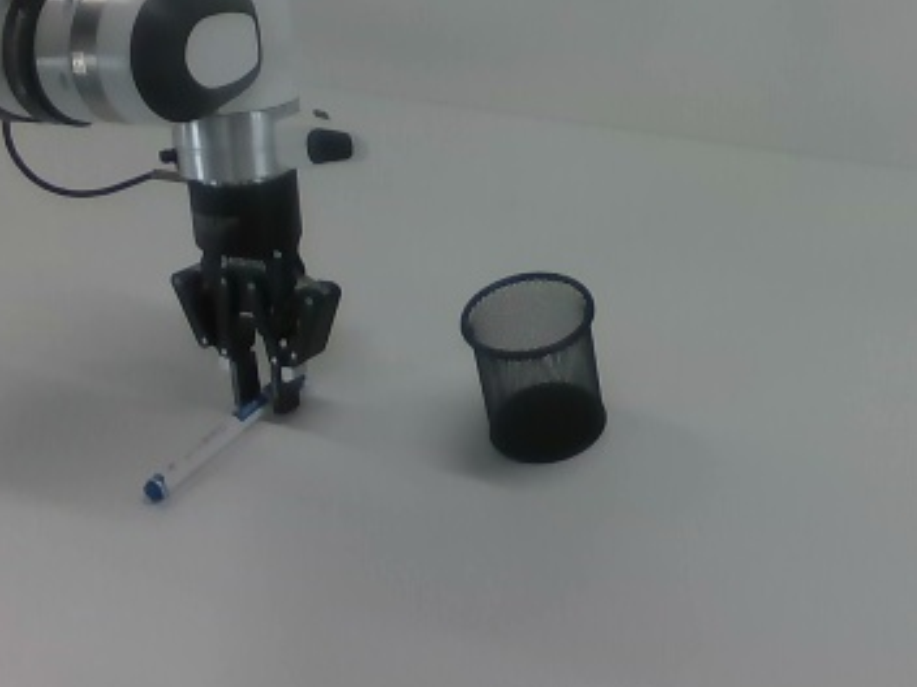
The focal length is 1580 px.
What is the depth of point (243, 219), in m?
1.08
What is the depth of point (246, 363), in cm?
115.4
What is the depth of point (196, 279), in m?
1.15
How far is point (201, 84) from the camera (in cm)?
97.6
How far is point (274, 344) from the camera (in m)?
1.12
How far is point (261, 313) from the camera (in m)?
1.11
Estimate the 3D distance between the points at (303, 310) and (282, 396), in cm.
7.7
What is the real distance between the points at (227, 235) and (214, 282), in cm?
5.6
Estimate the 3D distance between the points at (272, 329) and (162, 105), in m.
0.21
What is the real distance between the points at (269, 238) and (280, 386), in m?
0.12
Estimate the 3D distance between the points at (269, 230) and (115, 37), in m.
0.19
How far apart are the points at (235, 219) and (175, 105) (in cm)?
12.7
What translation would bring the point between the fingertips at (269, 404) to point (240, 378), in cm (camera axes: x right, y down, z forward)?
-2.0, -2.0, -0.5
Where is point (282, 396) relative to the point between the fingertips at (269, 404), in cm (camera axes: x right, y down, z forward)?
1.4, -0.9, -2.3
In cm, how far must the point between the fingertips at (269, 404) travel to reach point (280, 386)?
3.4
